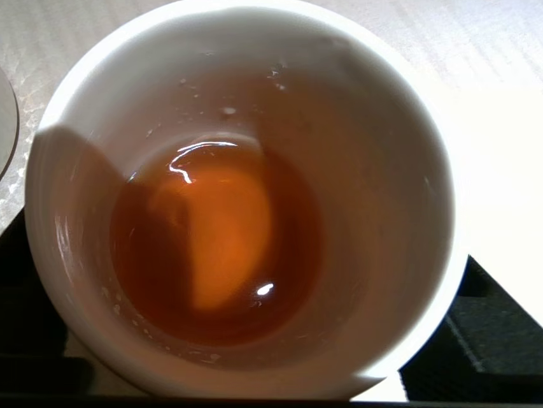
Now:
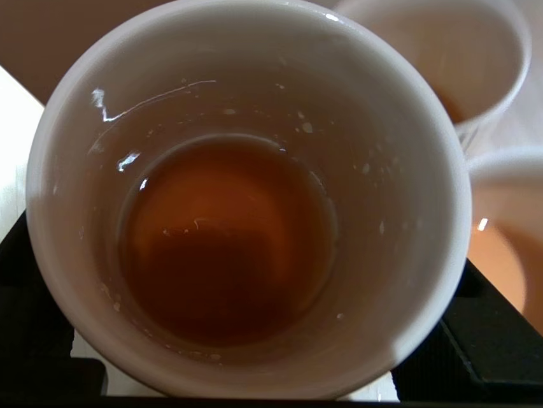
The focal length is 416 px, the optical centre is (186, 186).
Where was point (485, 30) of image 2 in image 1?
out of view
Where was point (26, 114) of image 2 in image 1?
out of view
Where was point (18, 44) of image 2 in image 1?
out of view
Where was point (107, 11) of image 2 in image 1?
out of view
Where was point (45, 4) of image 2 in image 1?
out of view
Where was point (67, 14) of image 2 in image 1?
out of view
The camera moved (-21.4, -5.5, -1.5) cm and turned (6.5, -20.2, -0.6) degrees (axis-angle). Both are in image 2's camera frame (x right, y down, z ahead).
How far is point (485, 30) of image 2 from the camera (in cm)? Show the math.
In image 1: out of view, so can't triangulate
Depth by eye ≈ 21.7 cm
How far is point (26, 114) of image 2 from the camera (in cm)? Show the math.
In image 1: out of view, so can't triangulate
Depth by eye ≈ 143.4 cm
